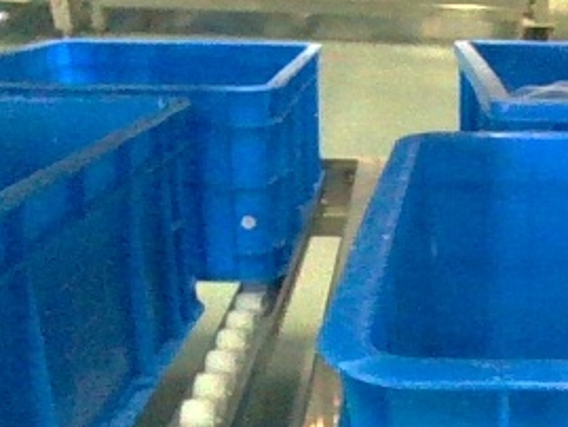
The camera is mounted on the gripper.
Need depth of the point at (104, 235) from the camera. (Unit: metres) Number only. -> 0.495
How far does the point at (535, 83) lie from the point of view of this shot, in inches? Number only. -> 40.4
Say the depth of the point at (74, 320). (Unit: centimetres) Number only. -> 45.5
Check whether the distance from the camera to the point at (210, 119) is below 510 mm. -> No
